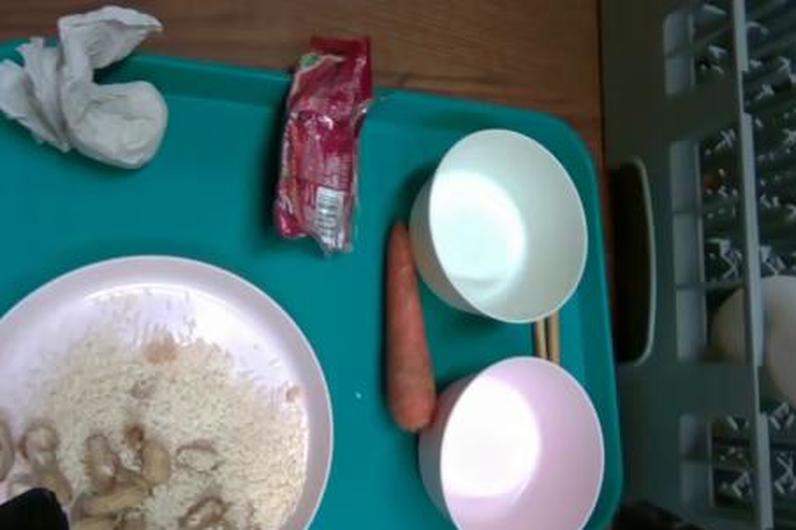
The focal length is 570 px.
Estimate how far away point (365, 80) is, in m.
0.34
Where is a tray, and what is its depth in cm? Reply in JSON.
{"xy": [46, 212], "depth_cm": 29.4}
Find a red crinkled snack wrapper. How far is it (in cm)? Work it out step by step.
Location: (331, 85)
Endpoints: (311, 234), (337, 39)
Apparent size = sqrt((337 - 311)**2 + (234 - 39)**2) = 197 px
Real size ~ 11.6 cm
Depth = focal length * real size / apparent size = 570 * 11.6 / 197 = 33.6 cm
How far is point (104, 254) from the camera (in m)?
0.30
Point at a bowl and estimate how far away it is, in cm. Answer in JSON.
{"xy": [511, 442], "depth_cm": 37.4}
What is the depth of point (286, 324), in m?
0.32
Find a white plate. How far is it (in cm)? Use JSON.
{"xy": [180, 291], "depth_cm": 30.4}
